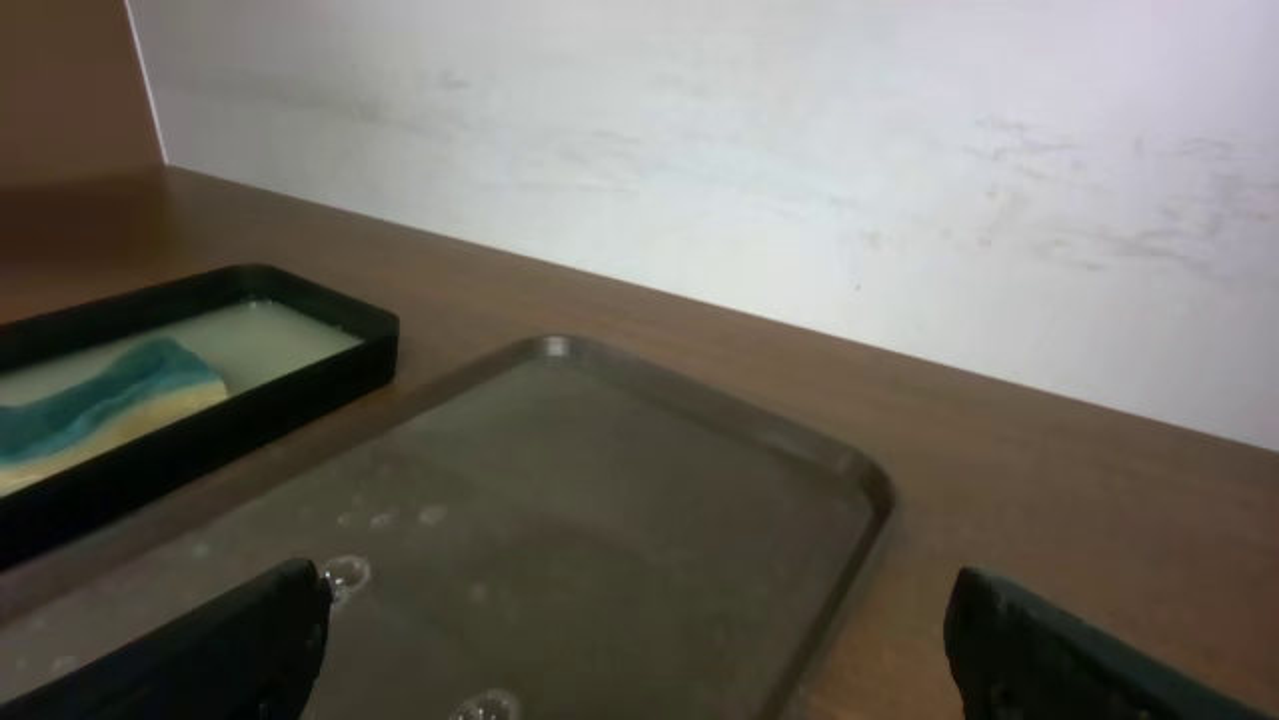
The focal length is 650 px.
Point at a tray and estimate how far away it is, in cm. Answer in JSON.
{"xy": [640, 683], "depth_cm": 27.9}
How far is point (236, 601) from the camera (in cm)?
7.7
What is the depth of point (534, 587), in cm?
31.9
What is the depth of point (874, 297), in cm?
59.3
